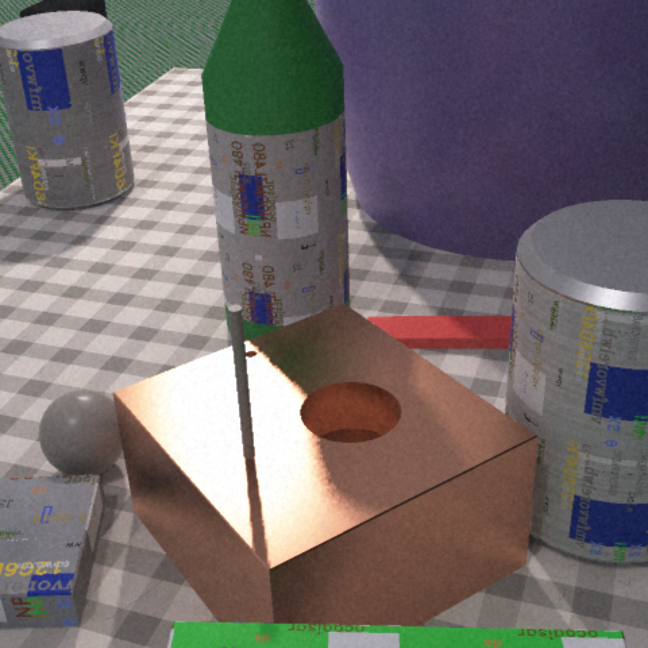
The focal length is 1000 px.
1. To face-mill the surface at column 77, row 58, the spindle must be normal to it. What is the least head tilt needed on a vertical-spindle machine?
90 deg.
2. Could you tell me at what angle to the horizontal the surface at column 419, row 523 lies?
90 deg.
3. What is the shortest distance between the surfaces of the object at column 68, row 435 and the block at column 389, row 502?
0.02 m.
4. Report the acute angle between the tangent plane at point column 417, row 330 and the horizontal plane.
0 deg.
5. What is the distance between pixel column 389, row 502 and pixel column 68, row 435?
0.15 m.
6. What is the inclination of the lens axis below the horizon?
32 deg.
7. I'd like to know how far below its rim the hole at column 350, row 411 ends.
0.02 m.
